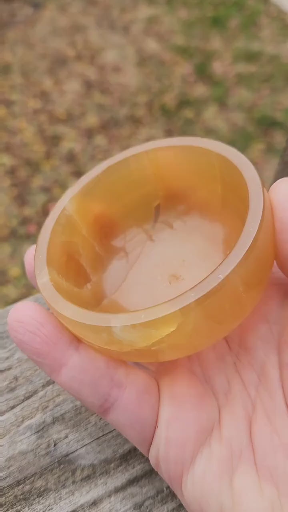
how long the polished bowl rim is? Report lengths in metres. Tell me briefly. 0.073 m or so.
